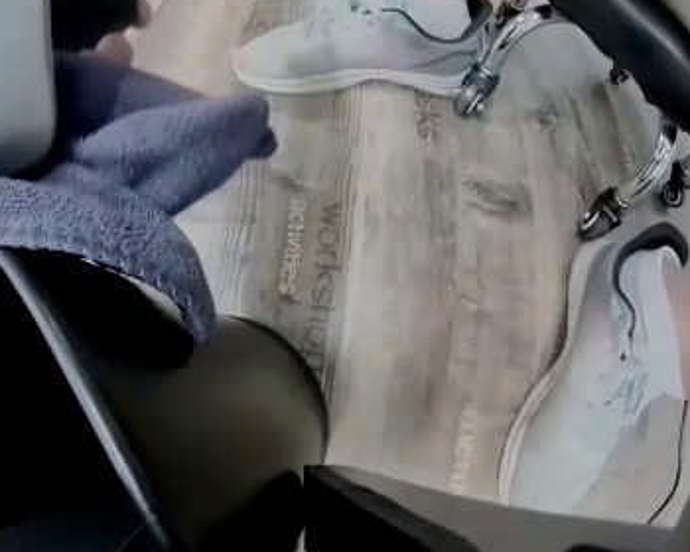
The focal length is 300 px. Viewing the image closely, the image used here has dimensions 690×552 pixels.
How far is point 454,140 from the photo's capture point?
1.140 feet

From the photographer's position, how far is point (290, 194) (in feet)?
1.06

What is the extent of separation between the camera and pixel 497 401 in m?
0.27

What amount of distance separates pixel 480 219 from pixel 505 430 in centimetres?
21.9

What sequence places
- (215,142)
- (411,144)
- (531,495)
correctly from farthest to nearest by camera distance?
(411,144) > (531,495) > (215,142)

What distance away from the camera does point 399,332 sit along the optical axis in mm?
287

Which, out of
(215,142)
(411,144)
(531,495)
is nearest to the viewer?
(215,142)

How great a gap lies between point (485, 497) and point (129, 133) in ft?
1.25

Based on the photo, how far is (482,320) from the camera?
29.3 centimetres

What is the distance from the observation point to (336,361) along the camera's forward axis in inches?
10.98

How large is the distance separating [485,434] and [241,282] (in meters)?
0.29

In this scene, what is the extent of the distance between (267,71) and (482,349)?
410 millimetres

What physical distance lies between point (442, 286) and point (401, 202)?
99mm

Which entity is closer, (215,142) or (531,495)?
(215,142)

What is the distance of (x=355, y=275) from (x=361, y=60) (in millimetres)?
258

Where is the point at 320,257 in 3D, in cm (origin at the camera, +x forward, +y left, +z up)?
(30.5, 2.5, 1.9)

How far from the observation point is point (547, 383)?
260 mm

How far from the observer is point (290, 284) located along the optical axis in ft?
0.97

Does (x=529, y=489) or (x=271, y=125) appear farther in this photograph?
(x=271, y=125)

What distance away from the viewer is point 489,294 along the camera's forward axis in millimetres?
300

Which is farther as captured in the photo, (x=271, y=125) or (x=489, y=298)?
(x=271, y=125)

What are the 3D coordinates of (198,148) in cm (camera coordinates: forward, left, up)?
(9.0, 4.7, 4.4)

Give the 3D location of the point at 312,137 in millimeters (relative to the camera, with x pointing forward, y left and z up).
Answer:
(344, 35, 166)
